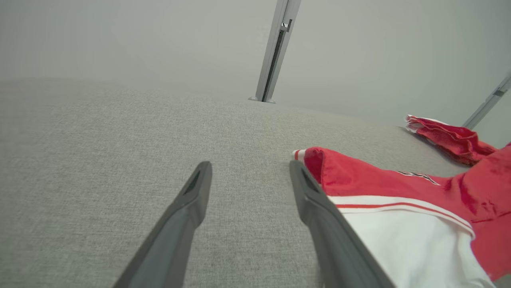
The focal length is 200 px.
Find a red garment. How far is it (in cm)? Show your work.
Location: (456, 140)
Edge pixels: (441, 149), (456, 126)
Size in pixels = √((456 - 441)² + (149 - 126)²) = 27 px
Real size ≈ 4.9 cm
Distance from the camera = focal length × real size / size in pixels = 200 × 4.9 / 27 = 36.3 cm
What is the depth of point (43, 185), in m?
0.154
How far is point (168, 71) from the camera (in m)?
0.630
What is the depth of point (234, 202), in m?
0.182
